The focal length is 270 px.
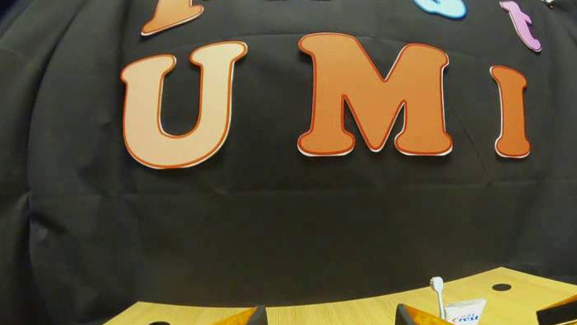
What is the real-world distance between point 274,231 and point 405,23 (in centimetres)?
69.5

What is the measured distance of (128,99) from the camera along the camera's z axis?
0.562 m

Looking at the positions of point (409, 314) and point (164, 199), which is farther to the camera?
point (164, 199)

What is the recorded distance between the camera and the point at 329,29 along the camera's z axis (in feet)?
1.859

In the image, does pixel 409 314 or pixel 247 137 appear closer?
pixel 409 314

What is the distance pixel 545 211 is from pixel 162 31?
136.5 cm

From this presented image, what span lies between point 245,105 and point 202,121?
0.102 metres

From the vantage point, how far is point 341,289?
57.4 centimetres

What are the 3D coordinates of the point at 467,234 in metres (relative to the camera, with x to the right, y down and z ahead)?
(0.481, 0.211, 0.563)

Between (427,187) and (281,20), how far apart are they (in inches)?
23.57

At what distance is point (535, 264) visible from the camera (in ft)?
1.803

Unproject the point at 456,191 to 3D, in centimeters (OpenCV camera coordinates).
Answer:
(42.6, 7.3, 56.4)

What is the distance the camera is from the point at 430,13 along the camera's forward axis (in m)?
0.567

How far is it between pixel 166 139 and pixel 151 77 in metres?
0.199

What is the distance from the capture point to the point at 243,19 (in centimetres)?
57.4

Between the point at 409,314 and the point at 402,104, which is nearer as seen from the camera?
the point at 409,314

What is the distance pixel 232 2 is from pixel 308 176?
0.577m

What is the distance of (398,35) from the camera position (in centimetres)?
56.4

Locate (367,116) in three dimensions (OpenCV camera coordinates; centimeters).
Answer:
(17.3, -12.0, 55.6)

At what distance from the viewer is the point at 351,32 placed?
0.565 meters

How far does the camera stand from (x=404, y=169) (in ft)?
1.852
